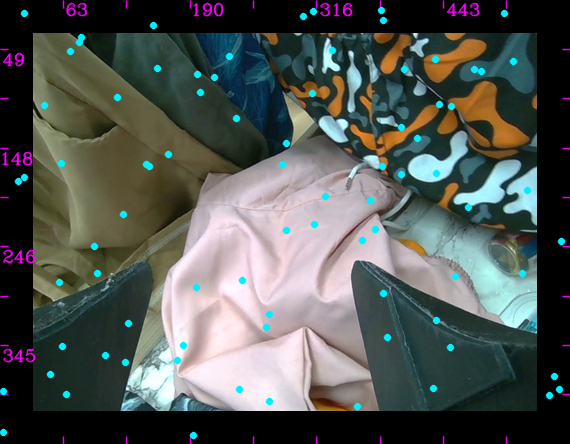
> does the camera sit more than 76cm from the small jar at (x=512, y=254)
no
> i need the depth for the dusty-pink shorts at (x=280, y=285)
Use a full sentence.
From where the picture was taken, the dusty-pink shorts at (x=280, y=285) is about 30.3cm away.
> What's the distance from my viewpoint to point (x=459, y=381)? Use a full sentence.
The range from the camera to point (x=459, y=381) is 6.9cm.
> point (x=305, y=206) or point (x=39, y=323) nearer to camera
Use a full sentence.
Measured from the camera, the closer of point (x=305, y=206) and point (x=39, y=323) is point (x=39, y=323).
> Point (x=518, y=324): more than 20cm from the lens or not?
yes
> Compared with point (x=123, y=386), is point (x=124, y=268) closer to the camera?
no
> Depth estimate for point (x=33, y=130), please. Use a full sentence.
Point (x=33, y=130) appears at a camera distance of 27.1cm.
